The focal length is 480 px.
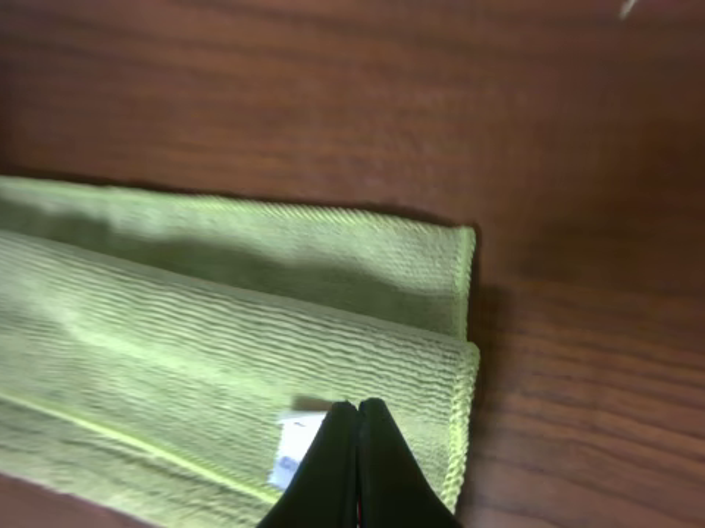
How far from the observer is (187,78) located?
0.623 ft

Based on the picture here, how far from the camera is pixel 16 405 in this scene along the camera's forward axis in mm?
210

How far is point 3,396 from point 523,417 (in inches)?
8.68

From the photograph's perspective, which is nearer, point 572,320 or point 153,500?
point 572,320

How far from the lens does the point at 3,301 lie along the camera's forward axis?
0.202m

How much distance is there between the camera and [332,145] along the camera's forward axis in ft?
0.561

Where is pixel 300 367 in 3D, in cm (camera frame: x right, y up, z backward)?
(-1.7, -3.4, -15.8)

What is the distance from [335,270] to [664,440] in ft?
0.372

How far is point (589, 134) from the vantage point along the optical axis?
0.146 meters

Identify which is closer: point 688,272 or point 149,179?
point 688,272

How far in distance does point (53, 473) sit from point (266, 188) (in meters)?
0.155

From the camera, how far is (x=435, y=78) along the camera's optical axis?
160mm

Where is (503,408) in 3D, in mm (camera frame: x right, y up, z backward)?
(48, -46, -152)

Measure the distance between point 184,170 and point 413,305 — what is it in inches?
4.15

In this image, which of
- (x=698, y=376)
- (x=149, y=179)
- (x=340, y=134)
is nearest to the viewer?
(x=698, y=376)

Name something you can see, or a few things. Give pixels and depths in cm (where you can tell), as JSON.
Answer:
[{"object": "tag", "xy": [293, 449]}, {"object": "cloth", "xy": [150, 338], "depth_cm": 17.7}]

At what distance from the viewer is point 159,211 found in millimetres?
192

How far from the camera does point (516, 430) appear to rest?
0.494 feet
